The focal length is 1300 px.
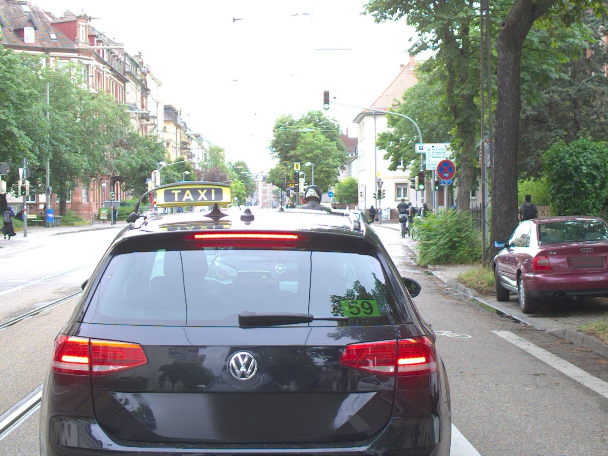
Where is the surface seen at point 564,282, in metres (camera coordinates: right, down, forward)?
(3.72, 0.78, 18.61)

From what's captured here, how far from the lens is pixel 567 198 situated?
3705 centimetres

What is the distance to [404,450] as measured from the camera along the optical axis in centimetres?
503

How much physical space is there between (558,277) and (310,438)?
14.2m

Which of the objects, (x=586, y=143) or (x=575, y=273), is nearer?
(x=575, y=273)

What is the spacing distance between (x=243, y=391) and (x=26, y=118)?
73.2m

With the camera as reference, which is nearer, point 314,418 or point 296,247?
point 314,418

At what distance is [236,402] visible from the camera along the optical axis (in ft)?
16.4

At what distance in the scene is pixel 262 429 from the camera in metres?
4.97

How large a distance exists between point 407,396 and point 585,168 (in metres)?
32.2

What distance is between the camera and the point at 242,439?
4.97 meters

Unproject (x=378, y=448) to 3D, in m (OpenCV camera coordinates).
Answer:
(0.29, 0.84, 5.01)

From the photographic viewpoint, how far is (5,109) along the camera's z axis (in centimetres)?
7527

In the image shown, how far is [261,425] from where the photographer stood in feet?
16.3

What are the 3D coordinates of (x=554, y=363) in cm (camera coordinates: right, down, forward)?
(258, 138, 1338)

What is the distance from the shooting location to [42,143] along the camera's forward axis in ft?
254

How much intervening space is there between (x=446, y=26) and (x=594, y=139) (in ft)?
24.4

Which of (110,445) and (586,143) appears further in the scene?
(586,143)

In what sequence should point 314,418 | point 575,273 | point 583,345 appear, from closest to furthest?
point 314,418 → point 583,345 → point 575,273

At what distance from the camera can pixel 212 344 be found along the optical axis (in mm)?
5167

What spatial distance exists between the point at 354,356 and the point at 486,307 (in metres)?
16.1

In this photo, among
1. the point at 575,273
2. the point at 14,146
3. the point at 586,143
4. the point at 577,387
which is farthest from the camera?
the point at 14,146

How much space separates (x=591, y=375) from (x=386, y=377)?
777cm
